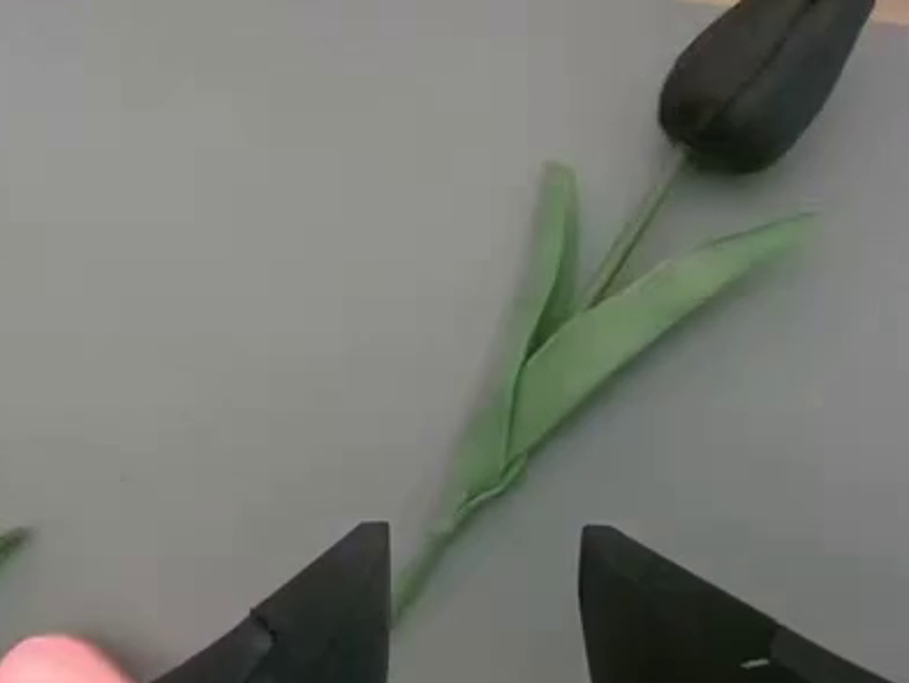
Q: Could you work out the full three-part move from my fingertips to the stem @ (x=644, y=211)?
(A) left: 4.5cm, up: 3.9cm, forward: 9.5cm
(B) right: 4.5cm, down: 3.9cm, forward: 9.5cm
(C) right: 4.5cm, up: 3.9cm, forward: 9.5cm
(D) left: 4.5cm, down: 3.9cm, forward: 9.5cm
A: C
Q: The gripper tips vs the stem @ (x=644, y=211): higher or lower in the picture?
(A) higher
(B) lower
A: B
